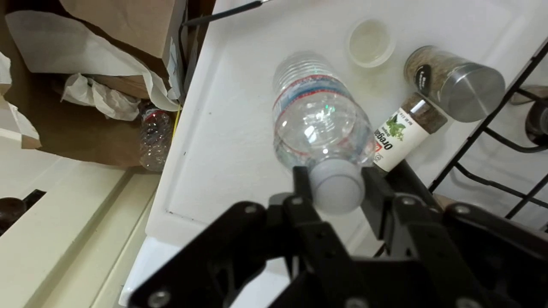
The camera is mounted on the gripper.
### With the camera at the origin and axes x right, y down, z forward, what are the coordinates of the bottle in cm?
(2.5, -2.4, 18.3)

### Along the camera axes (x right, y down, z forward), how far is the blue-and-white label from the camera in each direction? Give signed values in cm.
(2.6, -4.2, 19.8)

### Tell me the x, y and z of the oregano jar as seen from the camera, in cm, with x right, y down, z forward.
(13.0, -2.1, 31.3)

